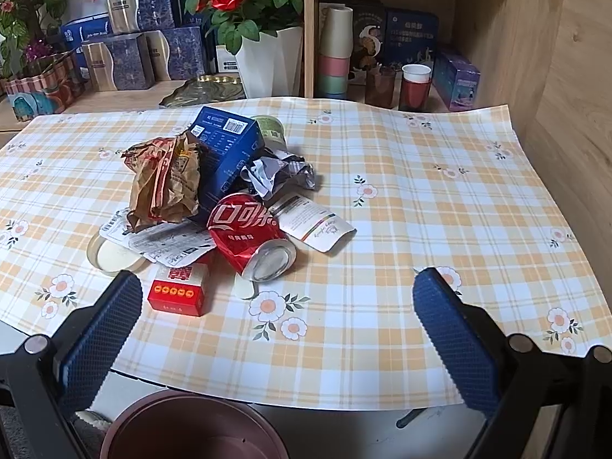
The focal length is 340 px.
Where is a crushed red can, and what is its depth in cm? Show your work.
Position in the image: (243, 227)
Endpoints: (219, 200), (280, 275)
Size in pixels = sqrt((280 - 219)^2 + (275 - 200)^2) = 97 px
True size: about 10.8 cm
Distance from the camera = focal length * true size / size in pixels = 340 * 10.8 / 97 = 37.9 cm
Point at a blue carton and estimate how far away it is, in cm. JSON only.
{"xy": [230, 138], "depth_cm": 43.5}
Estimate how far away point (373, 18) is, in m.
0.754
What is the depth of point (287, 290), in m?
0.362
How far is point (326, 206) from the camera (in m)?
0.469
